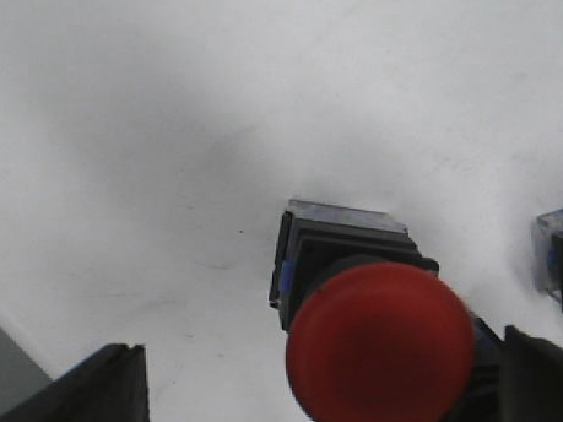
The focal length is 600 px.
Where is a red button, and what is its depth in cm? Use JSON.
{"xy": [380, 346], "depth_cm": 11.9}
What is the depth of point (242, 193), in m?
0.184
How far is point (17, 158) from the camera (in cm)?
17.3
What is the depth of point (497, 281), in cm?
20.3
